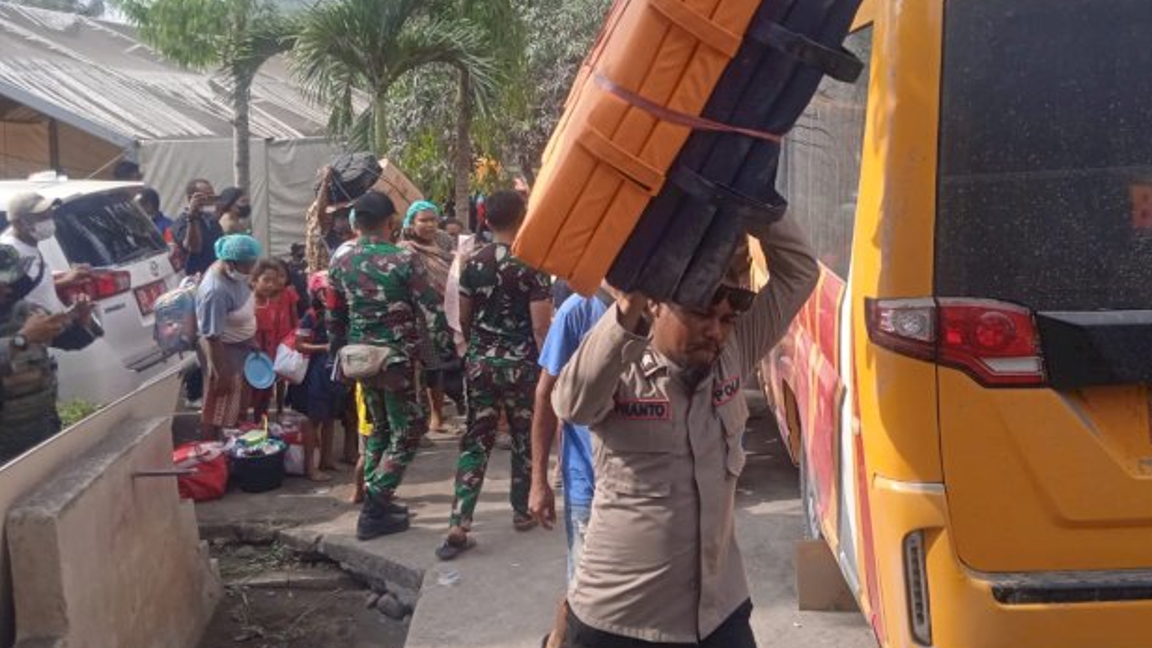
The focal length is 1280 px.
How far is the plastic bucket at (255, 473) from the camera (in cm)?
772.7
